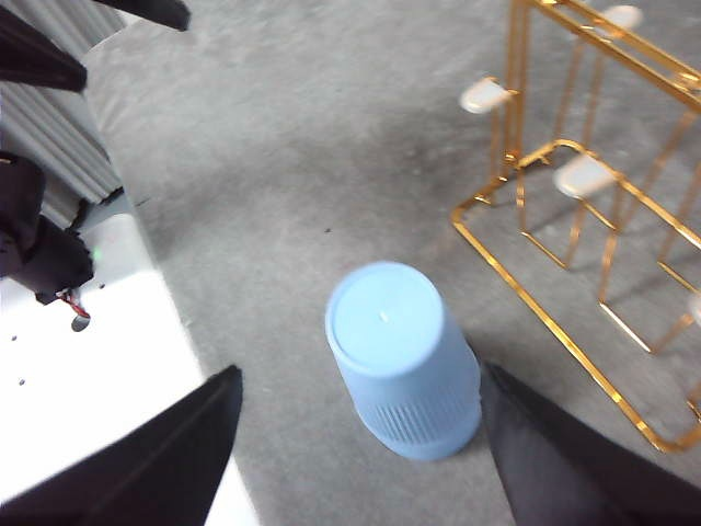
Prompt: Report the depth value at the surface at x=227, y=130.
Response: 544 millimeters.

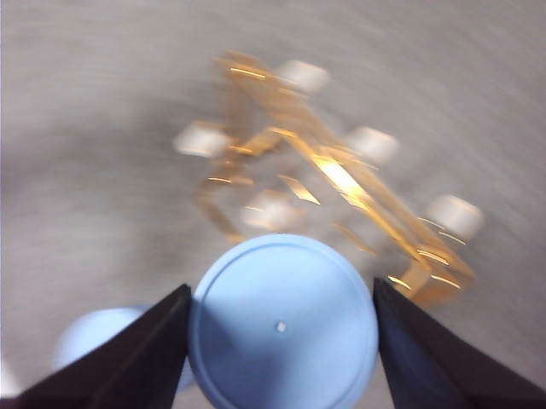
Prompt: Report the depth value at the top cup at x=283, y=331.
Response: 108 millimeters.

